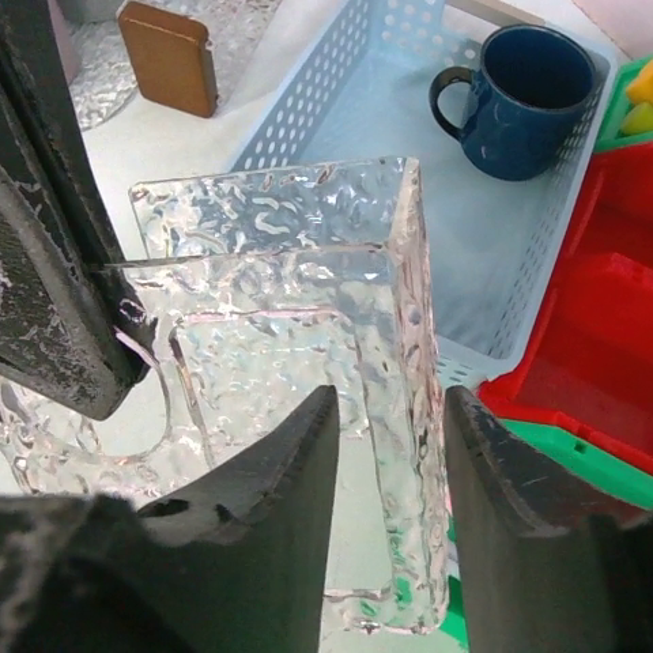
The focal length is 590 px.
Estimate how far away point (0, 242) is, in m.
0.097
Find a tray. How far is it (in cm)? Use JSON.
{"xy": [348, 109], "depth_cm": 49.1}
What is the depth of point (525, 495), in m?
0.079
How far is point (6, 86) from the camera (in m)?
0.096
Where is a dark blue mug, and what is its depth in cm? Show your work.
Location: (532, 80)
Endpoints: (463, 148), (580, 46)
Size in the image = √((580 − 463)² + (148 − 46)²) = 155 px
True size ≈ 11.3 cm
Distance from the camera = focal length × true size / size in the image = 590 × 11.3 / 155 = 43.0 cm
